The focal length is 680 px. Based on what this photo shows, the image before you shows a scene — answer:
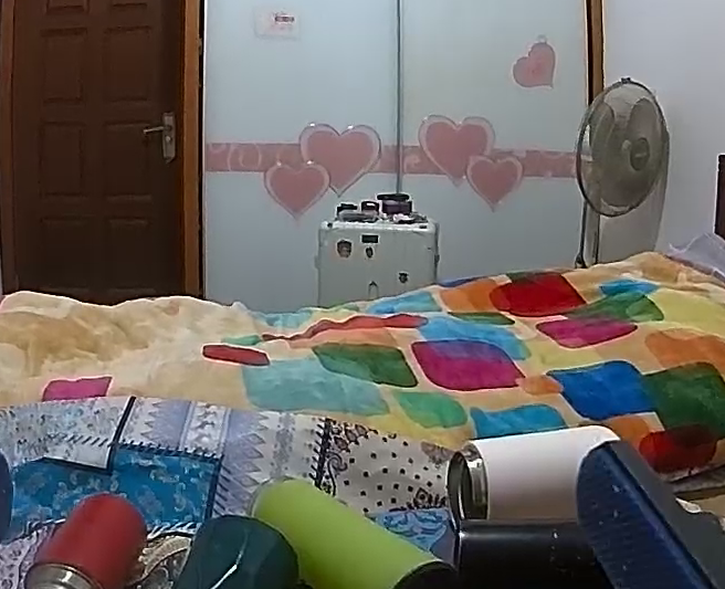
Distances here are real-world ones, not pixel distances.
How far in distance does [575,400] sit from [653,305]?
1.321 feet

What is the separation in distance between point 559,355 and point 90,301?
2.341 meters

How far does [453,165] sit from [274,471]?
187.3cm

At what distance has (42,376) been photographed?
0.843m

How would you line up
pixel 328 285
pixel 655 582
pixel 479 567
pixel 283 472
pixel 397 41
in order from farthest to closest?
pixel 397 41
pixel 328 285
pixel 283 472
pixel 479 567
pixel 655 582

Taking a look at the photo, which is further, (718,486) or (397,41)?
(397,41)

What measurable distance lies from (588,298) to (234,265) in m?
1.392

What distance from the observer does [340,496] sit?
2.463 ft

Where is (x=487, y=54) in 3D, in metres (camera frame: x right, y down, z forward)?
(0.476, -0.874, 2.372)

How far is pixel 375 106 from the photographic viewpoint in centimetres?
234.6

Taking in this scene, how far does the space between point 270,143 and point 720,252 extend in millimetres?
1515

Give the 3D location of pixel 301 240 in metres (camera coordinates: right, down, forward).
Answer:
(-0.216, -0.191, 2.394)

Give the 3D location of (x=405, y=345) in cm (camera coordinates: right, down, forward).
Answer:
(6.7, 8.0, 106.4)

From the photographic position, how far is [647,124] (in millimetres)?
1981

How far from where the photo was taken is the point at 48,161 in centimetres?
270.4

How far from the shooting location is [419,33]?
2317 millimetres

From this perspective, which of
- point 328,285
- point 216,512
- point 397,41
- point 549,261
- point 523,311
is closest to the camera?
point 216,512

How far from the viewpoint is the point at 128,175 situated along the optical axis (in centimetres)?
277.6

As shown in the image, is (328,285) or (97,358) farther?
(328,285)

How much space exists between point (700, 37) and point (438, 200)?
109.9cm

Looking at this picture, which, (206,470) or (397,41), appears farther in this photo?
(397,41)

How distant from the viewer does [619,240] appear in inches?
94.76

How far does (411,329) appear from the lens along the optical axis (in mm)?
1132
